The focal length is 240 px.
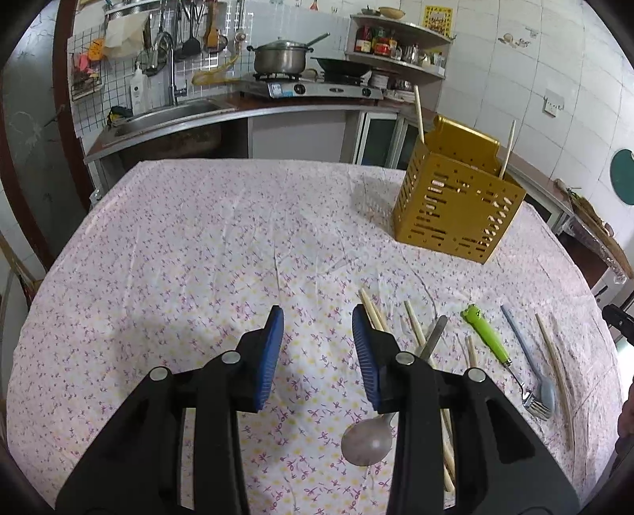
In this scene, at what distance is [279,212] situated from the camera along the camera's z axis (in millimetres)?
318

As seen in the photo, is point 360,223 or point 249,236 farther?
point 360,223

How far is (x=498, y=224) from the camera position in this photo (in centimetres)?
25.9

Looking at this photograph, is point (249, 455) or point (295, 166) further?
point (295, 166)

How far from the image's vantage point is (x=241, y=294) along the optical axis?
0.729 feet

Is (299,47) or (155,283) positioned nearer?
(155,283)

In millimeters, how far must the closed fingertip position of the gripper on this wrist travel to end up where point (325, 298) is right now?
103

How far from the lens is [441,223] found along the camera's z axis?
0.921ft

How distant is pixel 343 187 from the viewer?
0.39 metres

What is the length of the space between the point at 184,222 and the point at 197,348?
17.6 centimetres

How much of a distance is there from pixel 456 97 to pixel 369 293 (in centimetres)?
185.7

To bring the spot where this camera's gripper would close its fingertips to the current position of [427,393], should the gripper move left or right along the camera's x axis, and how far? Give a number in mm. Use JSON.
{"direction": "right", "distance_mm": 32}

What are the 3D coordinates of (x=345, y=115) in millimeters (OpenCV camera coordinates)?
(146, -704, 1104)

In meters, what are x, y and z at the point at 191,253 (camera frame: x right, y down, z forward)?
(-0.140, 0.001, 0.249)

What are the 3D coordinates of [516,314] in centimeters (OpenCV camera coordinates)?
(26.7, 8.3, 23.9)

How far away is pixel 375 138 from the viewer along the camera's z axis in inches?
49.77

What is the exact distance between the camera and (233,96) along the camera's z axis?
980 mm

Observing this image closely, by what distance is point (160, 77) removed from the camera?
31.10 inches

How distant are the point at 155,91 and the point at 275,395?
1387 mm

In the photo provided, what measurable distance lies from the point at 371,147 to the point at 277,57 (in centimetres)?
73.4

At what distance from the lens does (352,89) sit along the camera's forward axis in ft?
3.35

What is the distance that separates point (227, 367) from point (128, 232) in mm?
299

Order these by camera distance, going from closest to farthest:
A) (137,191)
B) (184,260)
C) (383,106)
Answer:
(184,260) < (137,191) < (383,106)

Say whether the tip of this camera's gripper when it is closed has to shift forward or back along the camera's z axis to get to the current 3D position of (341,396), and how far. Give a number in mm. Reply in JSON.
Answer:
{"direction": "forward", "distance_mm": 37}

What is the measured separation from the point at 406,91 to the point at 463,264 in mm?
1795

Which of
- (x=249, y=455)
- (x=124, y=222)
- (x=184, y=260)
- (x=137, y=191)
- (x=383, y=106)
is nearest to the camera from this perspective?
(x=249, y=455)

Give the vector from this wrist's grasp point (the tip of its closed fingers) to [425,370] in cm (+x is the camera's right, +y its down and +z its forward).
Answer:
(3.5, 0.3, -6.4)
